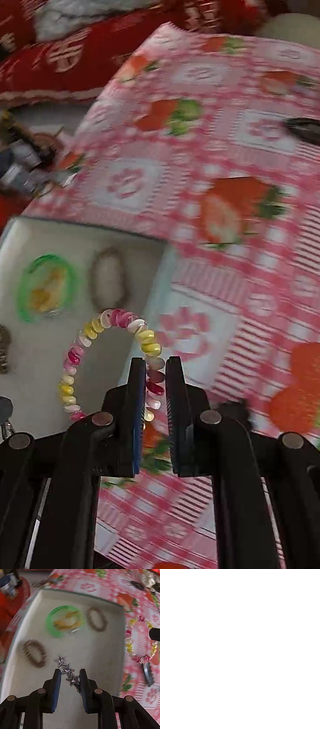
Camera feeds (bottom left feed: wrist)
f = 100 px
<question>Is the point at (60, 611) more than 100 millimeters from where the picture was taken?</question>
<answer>Yes.</answer>
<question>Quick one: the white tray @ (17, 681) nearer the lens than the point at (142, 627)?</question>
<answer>Yes.</answer>
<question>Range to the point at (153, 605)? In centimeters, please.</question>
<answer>Approximately 28.6 centimeters.</answer>
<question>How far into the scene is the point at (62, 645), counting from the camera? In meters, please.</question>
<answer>Approximately 0.199 meters.</answer>
